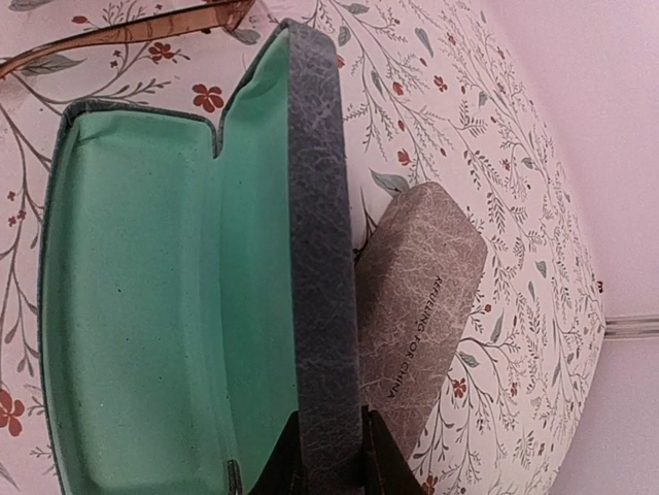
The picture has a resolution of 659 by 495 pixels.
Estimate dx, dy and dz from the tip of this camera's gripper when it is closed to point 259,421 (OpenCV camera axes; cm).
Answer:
(-2.5, 0.6, 1.2)

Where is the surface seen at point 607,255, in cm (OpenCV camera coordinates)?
(47.0, 1.7, 47.0)

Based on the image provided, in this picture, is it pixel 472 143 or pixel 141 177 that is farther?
pixel 472 143

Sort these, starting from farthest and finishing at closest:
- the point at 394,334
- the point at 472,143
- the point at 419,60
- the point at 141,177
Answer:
the point at 472,143 → the point at 419,60 → the point at 394,334 → the point at 141,177

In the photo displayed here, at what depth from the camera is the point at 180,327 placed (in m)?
0.127

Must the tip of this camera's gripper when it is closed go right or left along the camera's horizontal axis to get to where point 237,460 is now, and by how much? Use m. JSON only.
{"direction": "left", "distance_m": 0.037}

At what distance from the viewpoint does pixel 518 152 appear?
0.333 meters

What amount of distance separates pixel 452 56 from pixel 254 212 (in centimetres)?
28.2

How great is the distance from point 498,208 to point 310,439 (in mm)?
279

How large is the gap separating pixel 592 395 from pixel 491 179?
455mm

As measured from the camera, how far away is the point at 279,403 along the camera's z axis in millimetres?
97

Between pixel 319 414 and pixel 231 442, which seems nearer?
pixel 319 414

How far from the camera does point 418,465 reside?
0.197 m

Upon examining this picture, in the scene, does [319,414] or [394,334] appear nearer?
[319,414]

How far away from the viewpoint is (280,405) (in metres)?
0.096

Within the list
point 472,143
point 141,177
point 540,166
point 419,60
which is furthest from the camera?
point 540,166

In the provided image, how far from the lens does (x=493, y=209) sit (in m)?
0.280

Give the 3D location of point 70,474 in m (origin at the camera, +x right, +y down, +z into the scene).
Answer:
(-0.099, 0.087, 0.088)

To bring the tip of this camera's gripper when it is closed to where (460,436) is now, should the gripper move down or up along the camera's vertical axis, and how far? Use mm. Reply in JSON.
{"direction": "down", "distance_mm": 90}

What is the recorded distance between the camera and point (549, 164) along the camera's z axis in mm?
388

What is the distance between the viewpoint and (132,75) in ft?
0.438

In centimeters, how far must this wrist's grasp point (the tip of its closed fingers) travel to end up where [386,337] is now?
6.3

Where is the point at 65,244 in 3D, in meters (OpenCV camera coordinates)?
(-0.101, 0.000, 0.107)

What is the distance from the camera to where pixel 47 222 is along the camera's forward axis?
0.104m

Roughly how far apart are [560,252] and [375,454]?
1.343 ft

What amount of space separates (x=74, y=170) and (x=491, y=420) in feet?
1.062

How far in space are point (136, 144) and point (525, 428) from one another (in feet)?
1.272
